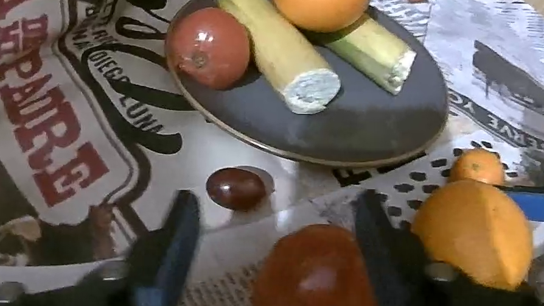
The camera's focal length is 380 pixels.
If the small dark red fruit near (209,44) were moved slightly leftward in the frame, would it get farther from the large red tomato near (313,303) in the image?
yes
If you widened the canvas to add room next to the small dark red fruit near (209,44) on the side away from the large red tomato near (313,303), which edge would you extend, right or left?
left
